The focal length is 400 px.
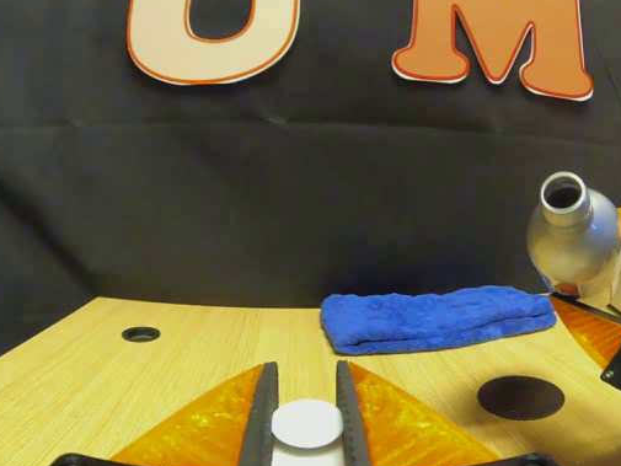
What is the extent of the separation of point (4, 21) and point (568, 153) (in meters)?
0.981

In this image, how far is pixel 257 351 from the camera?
50.1cm

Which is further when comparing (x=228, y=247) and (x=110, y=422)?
(x=228, y=247)

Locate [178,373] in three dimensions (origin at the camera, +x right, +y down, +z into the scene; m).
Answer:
(-0.149, 0.184, 0.420)

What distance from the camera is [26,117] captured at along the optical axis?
50.7 cm

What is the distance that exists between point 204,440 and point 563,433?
34.5 cm

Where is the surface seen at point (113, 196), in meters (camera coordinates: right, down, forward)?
(-0.308, -0.062, 0.578)

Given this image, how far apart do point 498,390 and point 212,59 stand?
611 mm

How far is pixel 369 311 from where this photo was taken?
0.570 meters

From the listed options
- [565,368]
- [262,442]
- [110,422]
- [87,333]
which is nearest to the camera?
[262,442]

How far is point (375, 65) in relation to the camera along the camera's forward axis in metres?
0.525

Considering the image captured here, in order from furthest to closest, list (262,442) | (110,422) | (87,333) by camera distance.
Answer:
(87,333) → (110,422) → (262,442)

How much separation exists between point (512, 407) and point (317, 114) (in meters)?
0.485

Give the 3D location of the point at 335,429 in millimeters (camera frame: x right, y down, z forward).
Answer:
(7, 63, 101)

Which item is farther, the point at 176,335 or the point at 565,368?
the point at 176,335

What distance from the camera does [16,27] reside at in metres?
0.452

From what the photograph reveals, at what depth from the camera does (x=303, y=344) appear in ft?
1.722

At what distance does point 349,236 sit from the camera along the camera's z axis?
0.609 metres

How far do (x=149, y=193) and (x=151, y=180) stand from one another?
0.024 m

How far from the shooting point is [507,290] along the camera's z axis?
60.9cm

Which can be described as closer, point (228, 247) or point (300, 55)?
point (300, 55)

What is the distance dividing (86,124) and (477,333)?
676 millimetres

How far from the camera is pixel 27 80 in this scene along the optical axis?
0.491 metres
